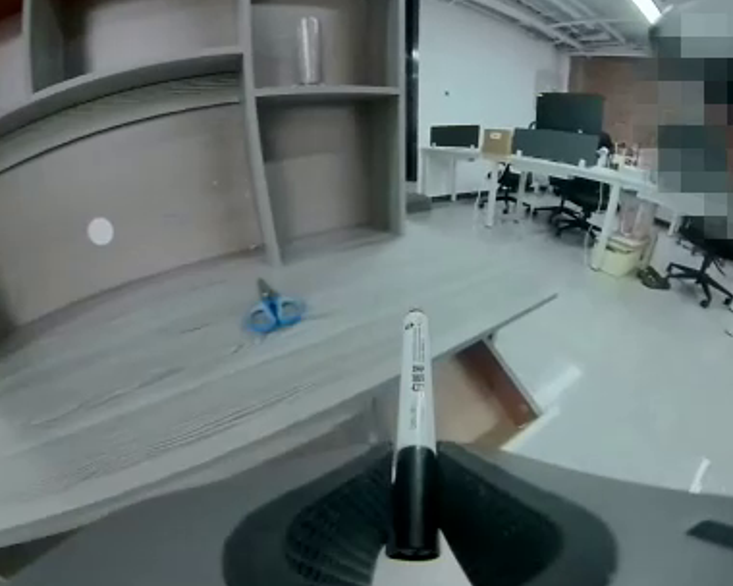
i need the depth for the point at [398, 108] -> Approx. 46.8 centimeters
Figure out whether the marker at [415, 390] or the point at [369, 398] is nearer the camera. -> The marker at [415, 390]
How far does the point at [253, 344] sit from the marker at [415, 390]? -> Approx. 23.2 centimeters
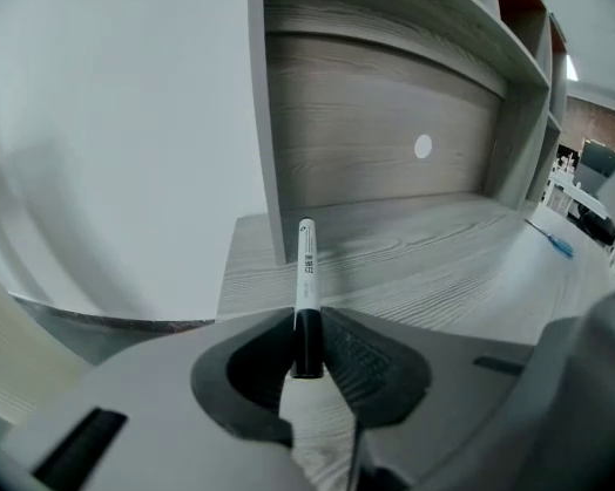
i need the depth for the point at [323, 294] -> Approx. 17.7 centimeters
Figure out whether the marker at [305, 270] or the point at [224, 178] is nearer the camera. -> The marker at [305, 270]
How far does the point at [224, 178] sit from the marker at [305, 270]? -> Approx. 21.9 centimeters
